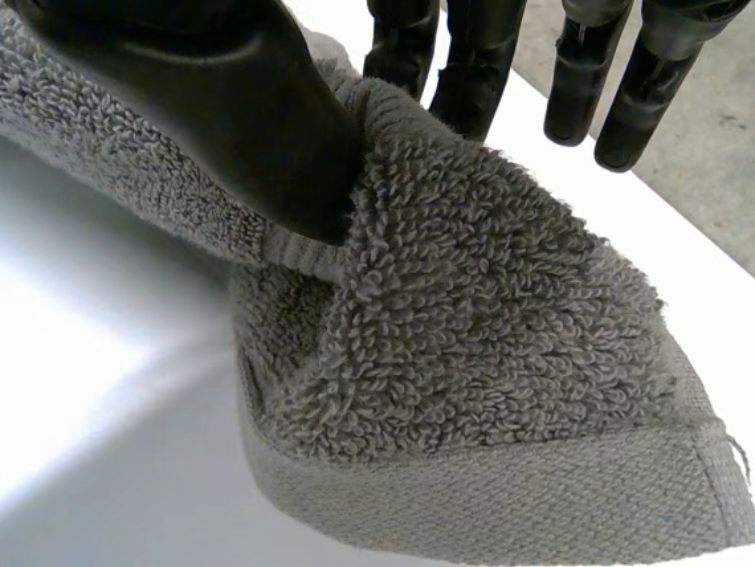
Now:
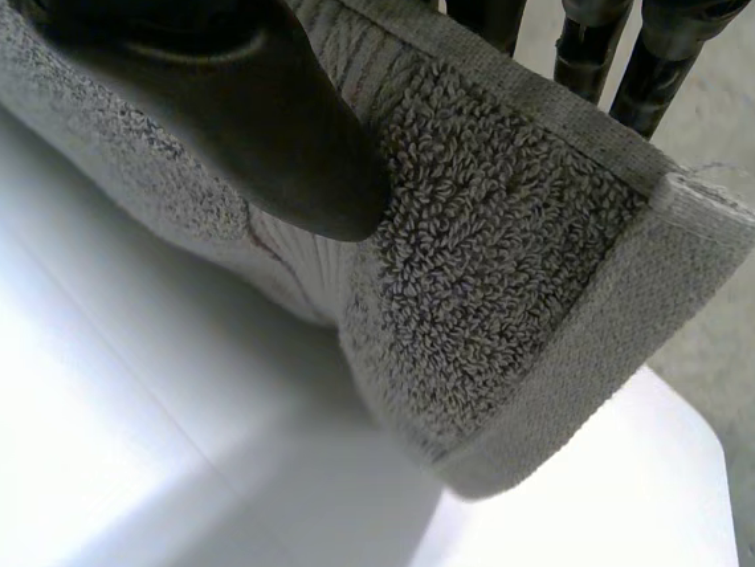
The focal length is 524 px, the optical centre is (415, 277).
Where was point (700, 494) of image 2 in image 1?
out of view
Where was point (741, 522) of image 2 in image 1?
out of view
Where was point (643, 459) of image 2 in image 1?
[738, 355]
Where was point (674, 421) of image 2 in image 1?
out of view
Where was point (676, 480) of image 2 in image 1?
out of view
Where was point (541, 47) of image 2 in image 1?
out of view
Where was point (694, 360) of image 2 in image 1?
out of view
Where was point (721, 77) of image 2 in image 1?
out of view
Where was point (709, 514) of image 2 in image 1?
out of view
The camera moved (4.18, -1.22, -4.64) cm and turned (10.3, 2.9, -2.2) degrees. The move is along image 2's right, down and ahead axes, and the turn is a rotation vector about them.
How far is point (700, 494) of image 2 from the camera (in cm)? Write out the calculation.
Match in image 1: out of view, so can't triangulate
Estimated depth ≈ 52.2 cm
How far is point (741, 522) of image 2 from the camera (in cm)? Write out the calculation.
Match in image 1: out of view, so can't triangulate
Estimated depth ≈ 67.0 cm
